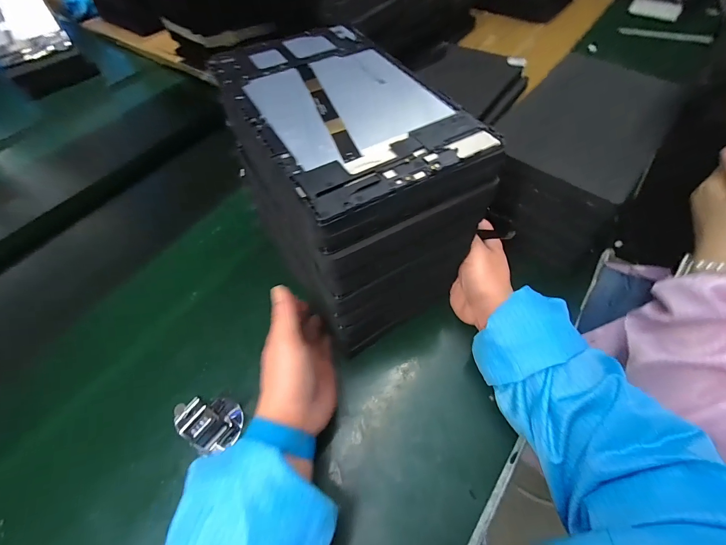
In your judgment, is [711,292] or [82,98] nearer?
[711,292]

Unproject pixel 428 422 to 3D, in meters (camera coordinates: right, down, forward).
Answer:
(0.067, 0.153, 0.336)

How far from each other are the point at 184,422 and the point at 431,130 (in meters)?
0.323

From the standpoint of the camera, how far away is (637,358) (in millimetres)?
371

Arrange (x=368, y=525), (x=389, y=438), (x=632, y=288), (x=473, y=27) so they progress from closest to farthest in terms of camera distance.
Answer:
1. (x=368, y=525)
2. (x=389, y=438)
3. (x=632, y=288)
4. (x=473, y=27)

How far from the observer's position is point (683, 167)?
0.650 metres

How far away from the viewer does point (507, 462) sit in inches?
12.26

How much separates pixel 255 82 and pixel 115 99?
79.4cm

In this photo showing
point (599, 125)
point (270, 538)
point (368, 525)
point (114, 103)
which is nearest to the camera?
point (270, 538)

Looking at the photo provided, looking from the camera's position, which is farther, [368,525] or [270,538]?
[368,525]

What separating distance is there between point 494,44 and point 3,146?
1045 mm

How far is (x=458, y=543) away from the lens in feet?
0.927

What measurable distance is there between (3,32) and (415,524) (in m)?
1.211

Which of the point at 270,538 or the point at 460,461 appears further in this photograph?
the point at 460,461

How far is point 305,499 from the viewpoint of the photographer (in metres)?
0.235

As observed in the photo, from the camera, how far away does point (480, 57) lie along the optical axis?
0.588 meters

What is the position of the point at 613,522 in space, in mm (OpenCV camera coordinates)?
(166, 166, 218)

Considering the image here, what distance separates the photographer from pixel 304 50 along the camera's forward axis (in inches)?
12.43

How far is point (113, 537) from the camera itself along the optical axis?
429 mm

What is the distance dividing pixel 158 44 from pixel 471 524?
1055 mm

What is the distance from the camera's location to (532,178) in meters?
0.342

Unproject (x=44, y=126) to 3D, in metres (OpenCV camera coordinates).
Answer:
(-0.702, -0.321, 0.725)

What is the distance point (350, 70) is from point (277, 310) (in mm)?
222
